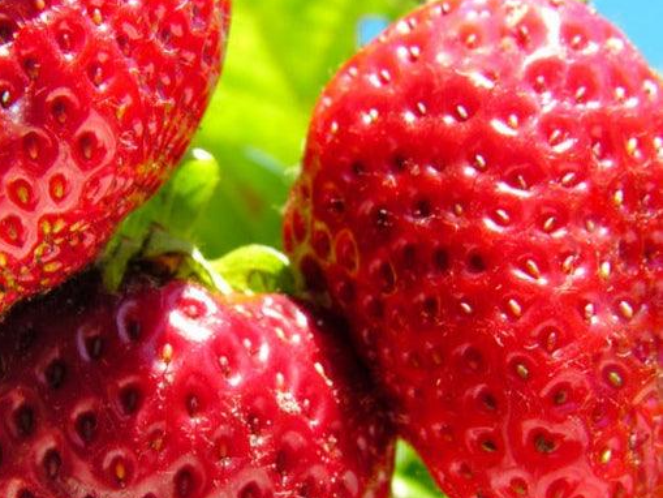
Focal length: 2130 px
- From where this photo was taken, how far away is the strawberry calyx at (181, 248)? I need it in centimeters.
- 16.4 cm.
